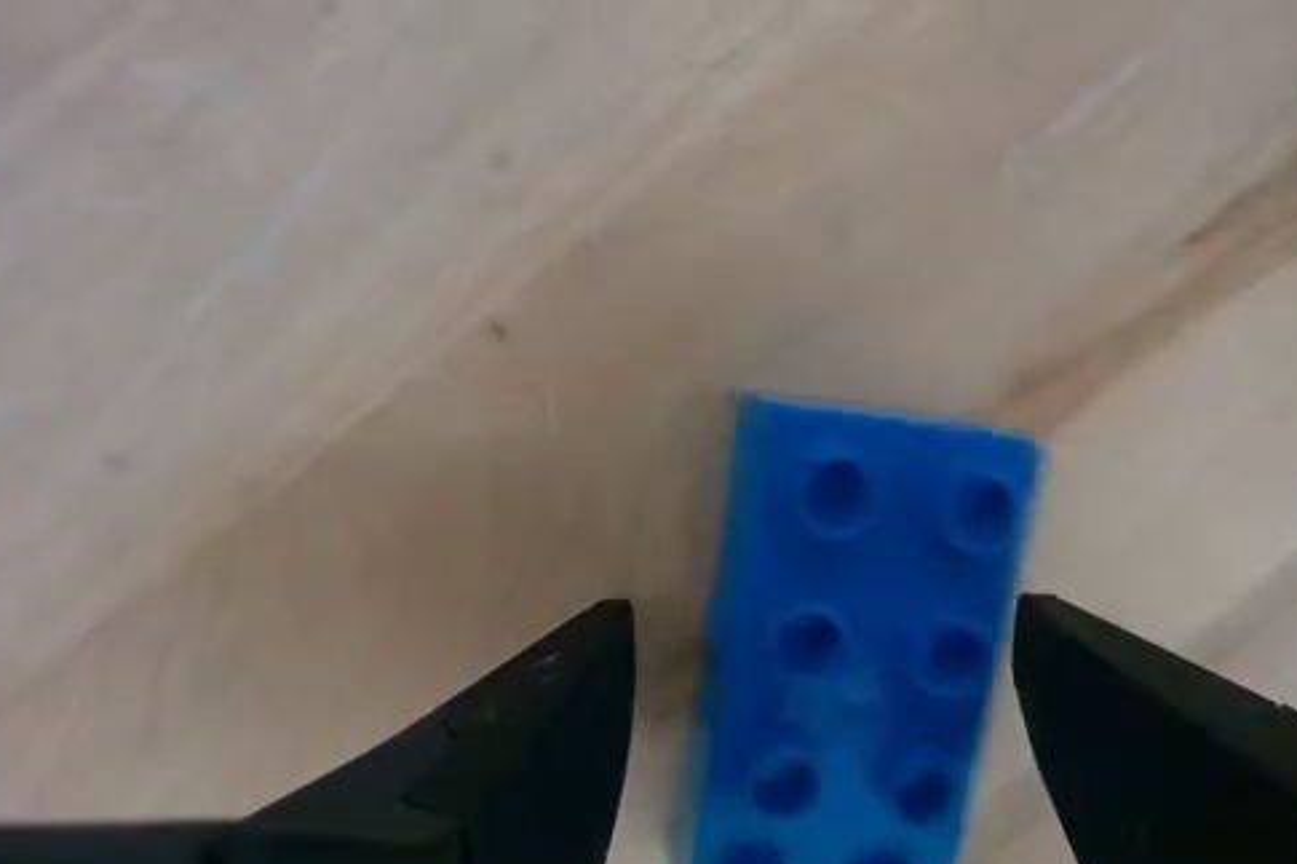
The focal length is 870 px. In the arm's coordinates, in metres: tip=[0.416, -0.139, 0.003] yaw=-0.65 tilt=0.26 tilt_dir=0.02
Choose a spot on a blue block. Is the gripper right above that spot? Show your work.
Blue block: pixel (881, 498)
Going straight down, the gripper lands at: (823, 641)
Gap right in the image ~ 0.001 m
Gap up in the image ~ 0.021 m
Image right, in the arm's axes = (cos(yaw), sin(yaw)) = (cos(-0.65), sin(-0.65)) = (0.796, -0.605)
Image up, in the arm's axes = (-sin(yaw), cos(yaw)) = (0.605, 0.796)
Move = gap right * image right + gap up * image up = 0.001 * (0.796, -0.605) + 0.021 * (0.605, 0.796) = (0.014, 0.016) m
New position = tip + move = (0.416, -0.139) + (0.014, 0.016) = (0.430, -0.123) m
Distance to move = sqrt(0.014**2 + 0.016**2) = 0.021 m
Lined up (within 0.02 m)? 0.021 >= 0.02, so no
